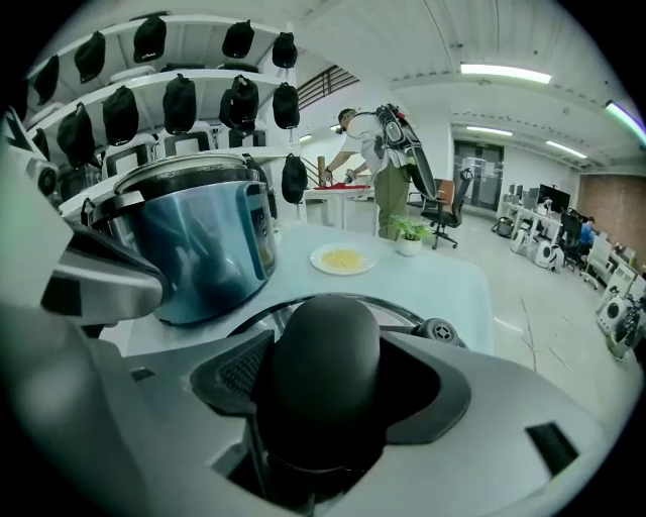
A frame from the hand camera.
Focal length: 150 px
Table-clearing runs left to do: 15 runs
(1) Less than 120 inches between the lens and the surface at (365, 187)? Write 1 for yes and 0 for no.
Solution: 1
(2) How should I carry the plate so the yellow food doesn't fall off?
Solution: Keep it level, using both hands.
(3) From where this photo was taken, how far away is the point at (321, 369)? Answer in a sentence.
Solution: In camera coordinates, the point at (321, 369) has a depth of 3.0 inches.
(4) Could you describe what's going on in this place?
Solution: This is a bright indoor workspace seen through a wide-angle lens, with a large metallic blue pot, a plate of yellow food and a small potted plant on a pale table. Black items hang from white shelves on the left, and a person wearing a large pack stands at another table behind. Desks, screens and office chairs fill the right side of the room.
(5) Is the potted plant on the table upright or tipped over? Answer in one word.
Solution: Upright
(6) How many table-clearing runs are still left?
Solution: There are 15 runs left to do.
